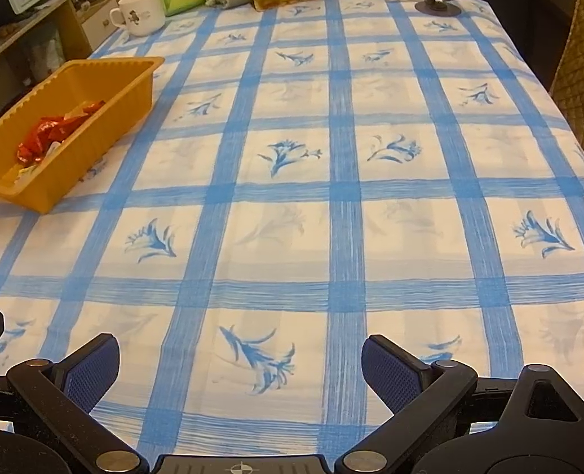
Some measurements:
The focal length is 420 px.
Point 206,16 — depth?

around 75.2 cm

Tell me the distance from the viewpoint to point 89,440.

around 5.8 cm

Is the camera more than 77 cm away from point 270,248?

no

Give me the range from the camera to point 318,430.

around 24.9 cm

